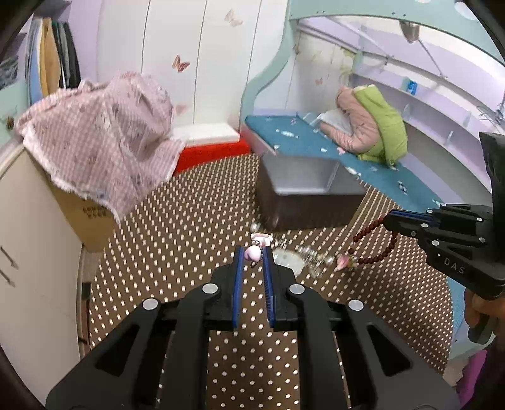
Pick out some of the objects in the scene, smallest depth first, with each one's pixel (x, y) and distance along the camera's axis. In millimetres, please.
1. dark brown box: [325, 176]; 327 mm
2. green pillow: [392, 145]; 1065 mm
3. pink blanket: [366, 134]; 1096 mm
4. blue mattress: [290, 135]; 1285 mm

